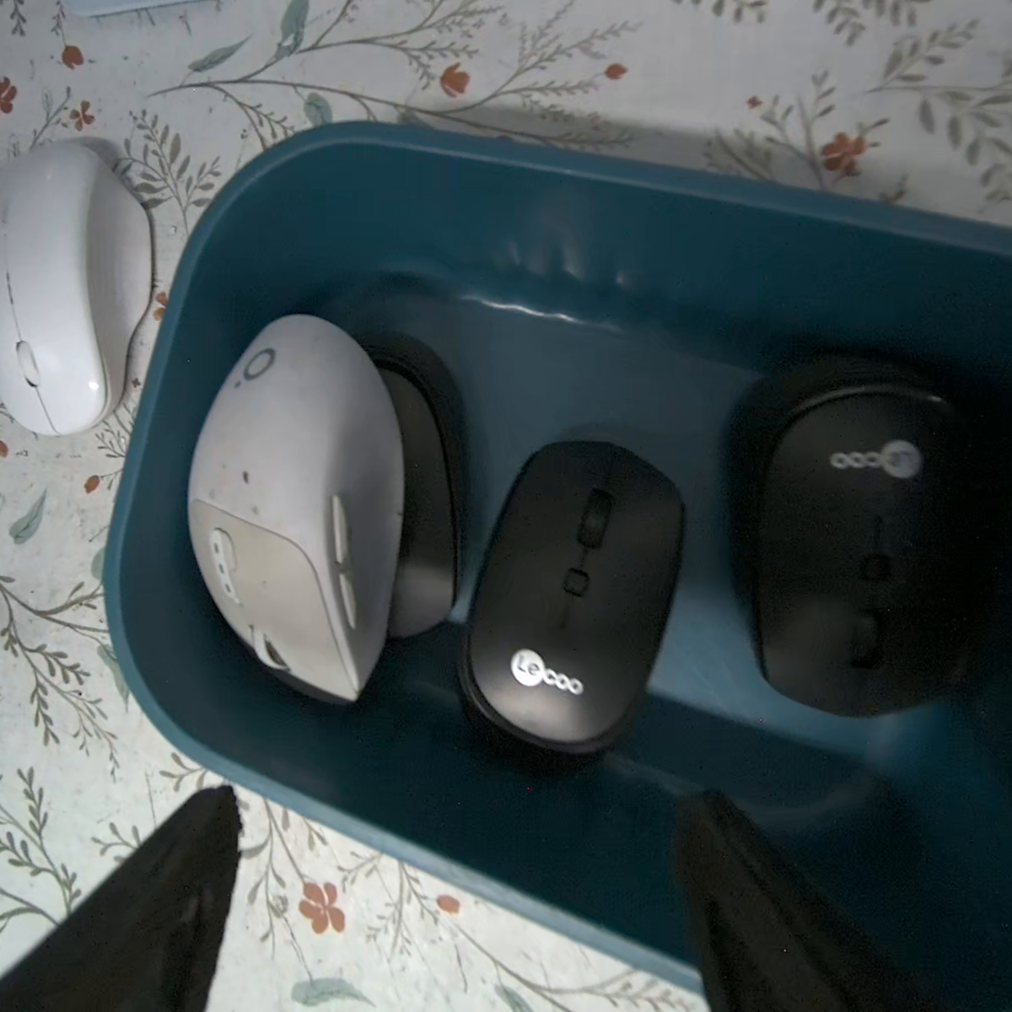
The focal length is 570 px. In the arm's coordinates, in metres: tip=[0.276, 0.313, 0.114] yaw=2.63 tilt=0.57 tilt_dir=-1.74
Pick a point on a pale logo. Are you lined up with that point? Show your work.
Pale logo: at (529, 670)
Spot straight below the gripper: (518, 702)
Error right in the image ≈ 0.003 m
Error up in the image ≈ 0.009 m
Image right, in the arm's axes = (cos(yaw), sin(yaw)) = (cos(2.63), sin(2.63)) = (-0.872, 0.490)
Image up, in the arm's axes = (-sin(yaw), cos(yaw)) = (-0.490, -0.872)
Move = error right × image right + error up × image up = 0.003 × (-0.872, 0.490) + 0.009 × (-0.490, -0.872) = (-0.007, -0.006) m
Goal = tip + move = (0.276, 0.313) + (-0.007, -0.006) = (0.269, 0.307) m
Distance to move = √((-0.007)² + (-0.006)²) = 0.009 m
Lined up (within 0.02 m)? 0.009 < 0.02, so yes
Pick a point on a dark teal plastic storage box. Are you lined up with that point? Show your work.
Dark teal plastic storage box: at (552, 167)
Spot straight below the gripper: (518, 702)
Error right in the image ≈ 0.012 m
Error up in the image ≈ 0.125 m
Image right, in the arm's axes = (cos(yaw), sin(yaw)) = (cos(2.63), sin(2.63)) = (-0.872, 0.490)
Image up, in the arm's axes = (-sin(yaw), cos(yaw)) = (-0.490, -0.872)
Move = error right × image right + error up × image up = 0.012 × (-0.872, 0.490) + 0.125 × (-0.490, -0.872) = (-0.072, -0.103) m
Goal = tip + move = (0.276, 0.313) + (-0.072, -0.103) = (0.204, 0.210) m
Distance to move = √((-0.072)² + (-0.103)²) = 0.126 m
Lined up (within 0.02 m)? 0.126 ≥ 0.02, so no
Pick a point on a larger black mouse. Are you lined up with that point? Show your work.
Larger black mouse: at (860, 536)
Spot straight below the gripper: (518, 702)
Error right in the image ≈ 0.091 m
Error up in the image ≈ 0.045 m
Image right, in the arm's axes = (cos(yaw), sin(yaw)) = (cos(2.63), sin(2.63)) = (-0.872, 0.490)
Image up, in the arm's axes = (-sin(yaw), cos(yaw)) = (-0.490, -0.872)
Move = error right × image right + error up × image up = 0.091 × (-0.872, 0.490) + 0.045 × (-0.490, -0.872) = (-0.101, 0.005) m
Goal = tip + move = (0.276, 0.313) + (-0.101, 0.005) = (0.175, 0.318) m
Distance to move = √((-0.101)² + 0.005²) = 0.101 m
Lined up (within 0.02 m)? 0.101 ≥ 0.02, so no
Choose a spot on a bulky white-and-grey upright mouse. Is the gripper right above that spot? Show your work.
Bulky white-and-grey upright mouse: at (292, 510)
Spot straight below the gripper: (518, 702)
Error right in the image ≈ -0.051 m
Error up in the image ≈ 0.050 m
Image right, in the arm's axes = (cos(yaw), sin(yaw)) = (cos(2.63), sin(2.63)) = (-0.872, 0.490)
Image up, in the arm's axes = (-sin(yaw), cos(yaw)) = (-0.490, -0.872)
Move = error right × image right + error up × image up = -0.051 × (-0.872, 0.490) + 0.050 × (-0.490, -0.872) = (0.020, -0.069) m
Goal = tip + move = (0.276, 0.313) + (0.020, -0.069) = (0.296, 0.244) m
Distance to move = √(0.020² + (-0.069)²) = 0.072 m
Lined up (within 0.02 m)? 0.072 ≥ 0.02, so no
